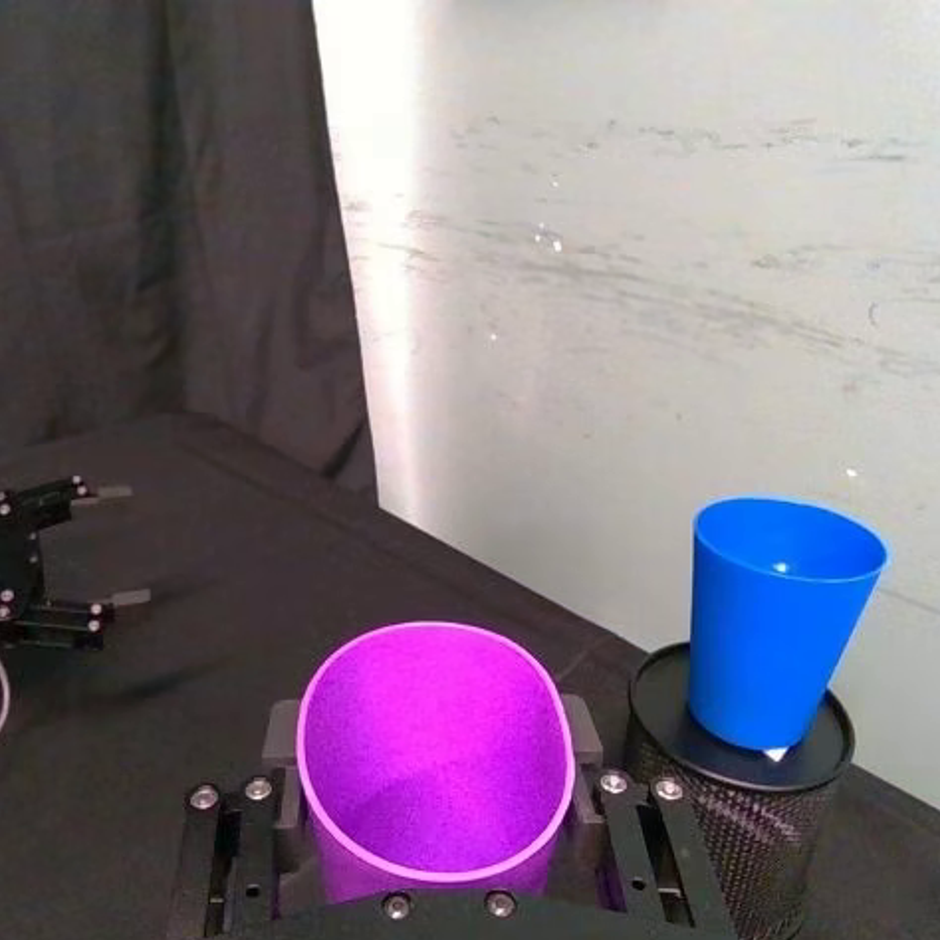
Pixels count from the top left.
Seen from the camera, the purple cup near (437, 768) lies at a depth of 17.3 centimetres.
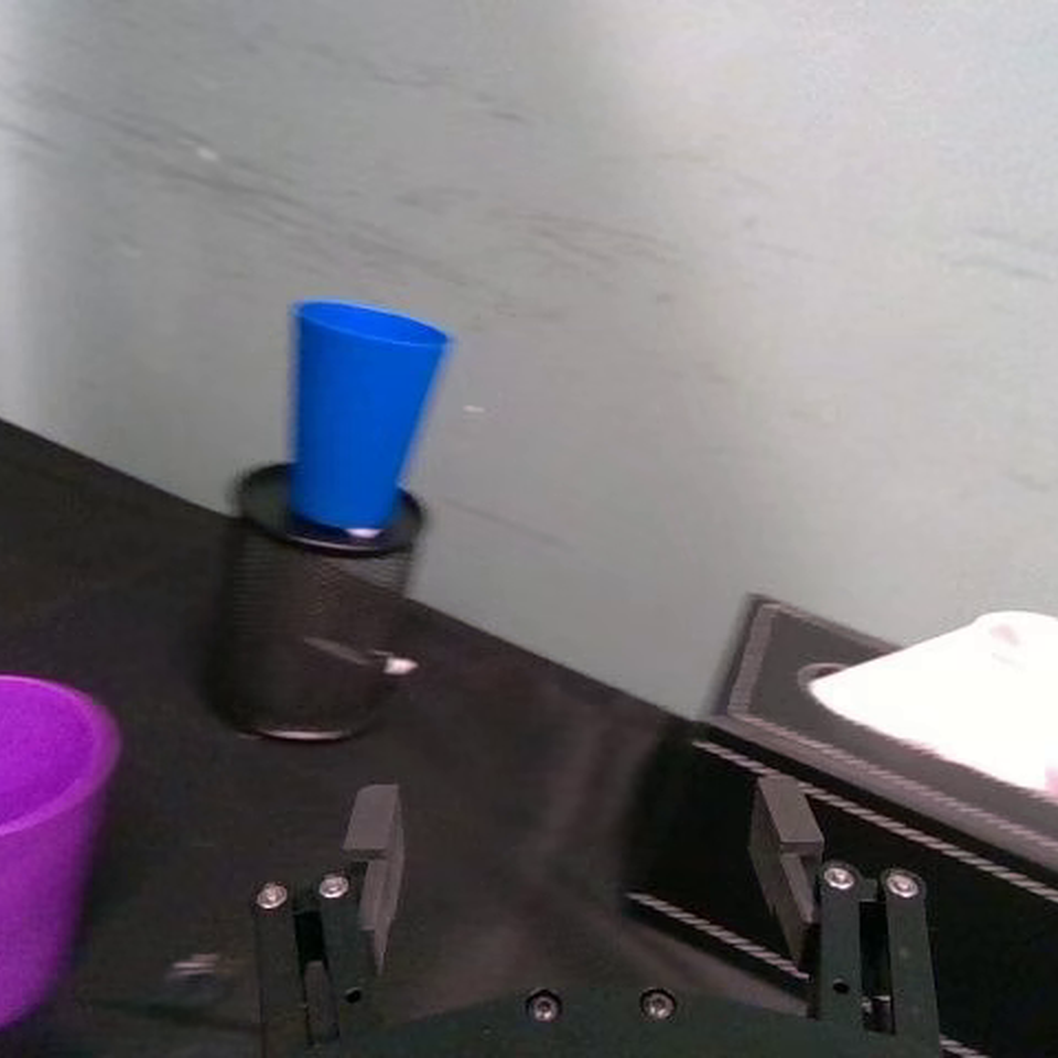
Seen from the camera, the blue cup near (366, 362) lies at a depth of 32.2 centimetres.
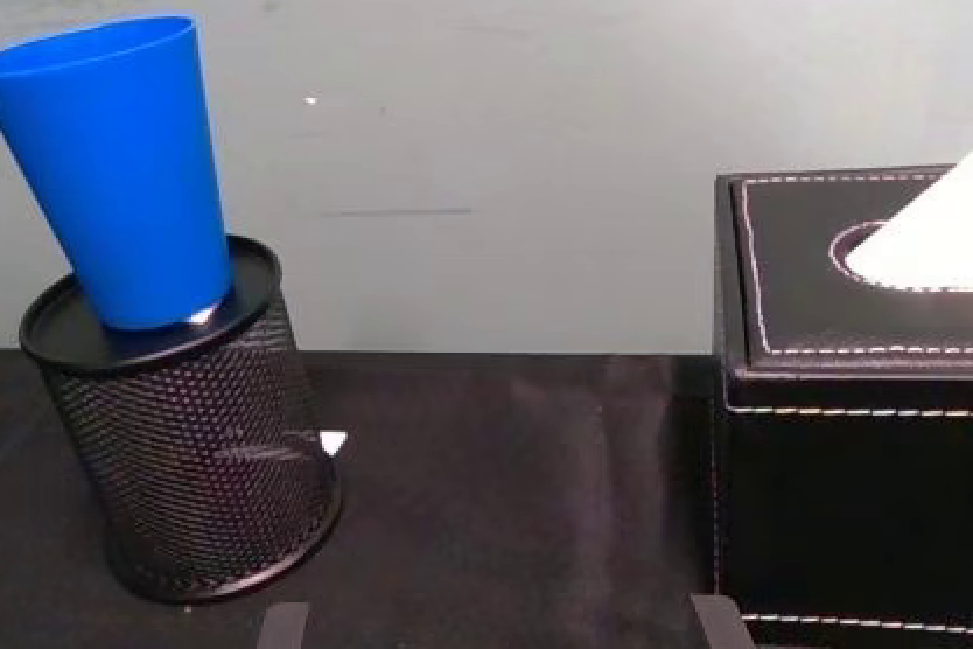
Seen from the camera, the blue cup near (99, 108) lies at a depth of 23.8 centimetres.
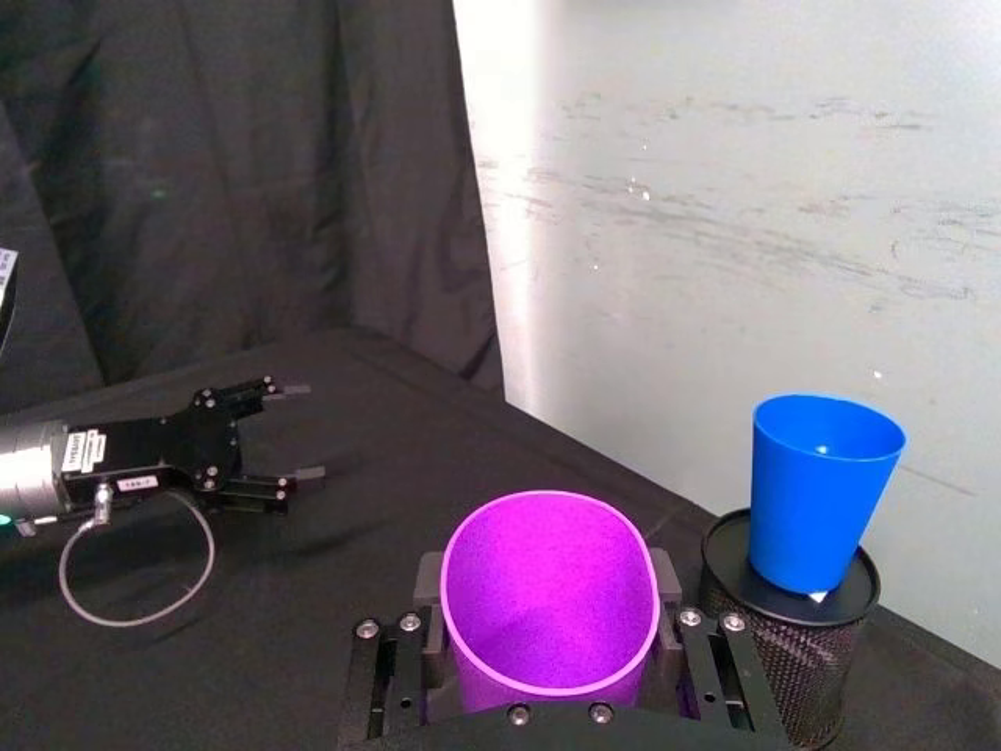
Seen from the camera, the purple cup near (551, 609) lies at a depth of 17.8 centimetres.
